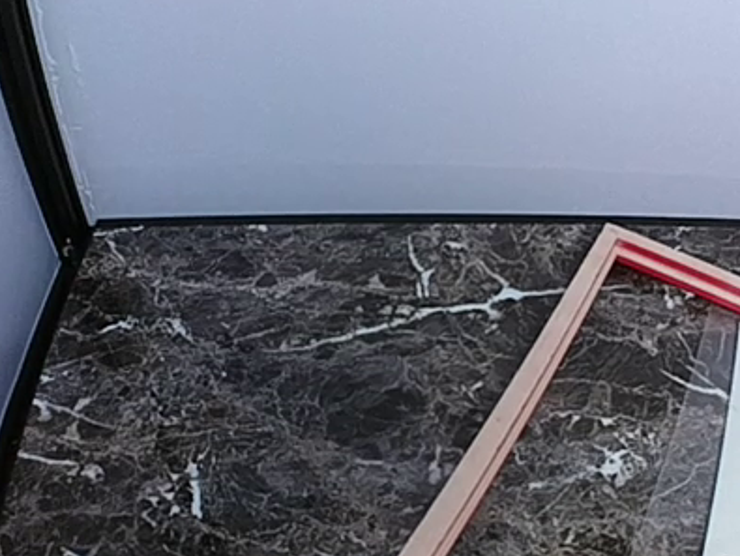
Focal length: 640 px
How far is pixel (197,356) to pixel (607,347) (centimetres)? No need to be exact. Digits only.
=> 30
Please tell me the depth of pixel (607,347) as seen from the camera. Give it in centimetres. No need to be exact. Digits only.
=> 45
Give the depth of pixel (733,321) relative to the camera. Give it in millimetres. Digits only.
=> 471
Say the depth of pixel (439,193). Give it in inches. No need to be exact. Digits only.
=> 22
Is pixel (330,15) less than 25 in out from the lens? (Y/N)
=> Y
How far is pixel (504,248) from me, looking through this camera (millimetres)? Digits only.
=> 531
